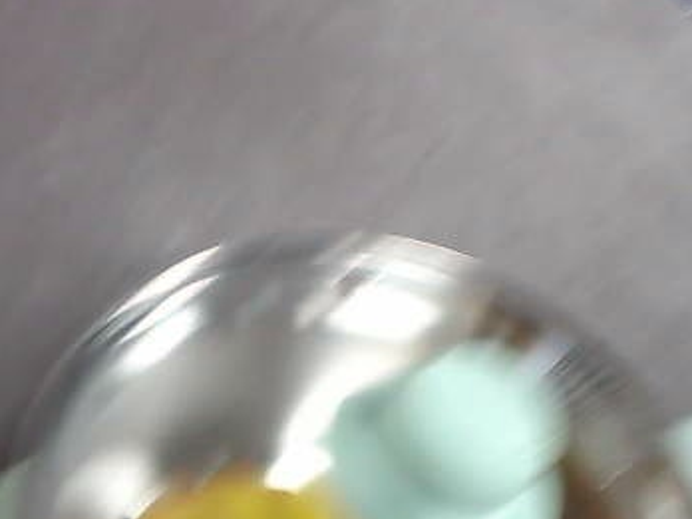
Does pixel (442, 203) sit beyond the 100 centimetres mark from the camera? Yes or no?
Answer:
no
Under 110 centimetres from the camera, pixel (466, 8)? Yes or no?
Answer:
yes
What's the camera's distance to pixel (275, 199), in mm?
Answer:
476 millimetres
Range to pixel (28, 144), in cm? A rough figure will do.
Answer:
45 centimetres
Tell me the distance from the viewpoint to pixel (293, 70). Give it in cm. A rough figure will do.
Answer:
56 centimetres
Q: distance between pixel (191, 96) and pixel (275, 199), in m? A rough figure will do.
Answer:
0.09 metres
